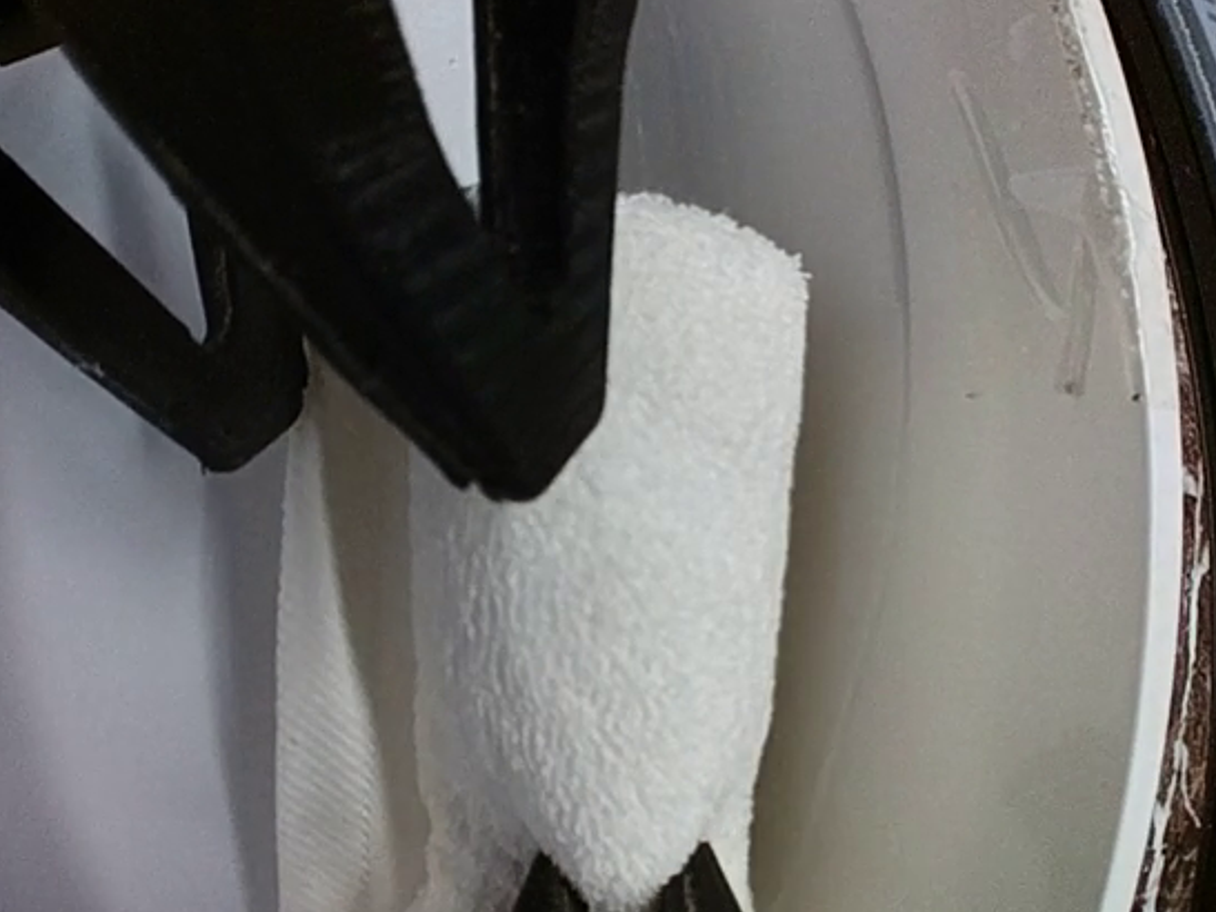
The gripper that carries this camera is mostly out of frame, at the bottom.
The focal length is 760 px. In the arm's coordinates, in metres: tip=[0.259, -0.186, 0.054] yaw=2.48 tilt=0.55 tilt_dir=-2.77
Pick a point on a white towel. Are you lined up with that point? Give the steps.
White towel: at (599, 619)
Spot straight below the gripper: (626, 870)
Offset right in the image ≈ -0.007 m
Offset up in the image ≈ 0.037 m
Image right, in the arm's axes = (cos(yaw), sin(yaw)) = (cos(2.48), sin(2.48)) = (-0.789, 0.614)
Image up, in the arm's axes = (-sin(yaw), cos(yaw)) = (-0.614, -0.789)
Move = offset right × image right + offset up × image up = -0.007 × (-0.789, 0.614) + 0.037 × (-0.614, -0.789) = (-0.017, -0.033) m
Goal = tip + move = (0.259, -0.186) + (-0.017, -0.033) = (0.242, -0.219) m
Length of the move = √((-0.017)² + (-0.033)²) = 0.037 m
Lined up (within 0.02 m)? 0.037 ≥ 0.02, so no
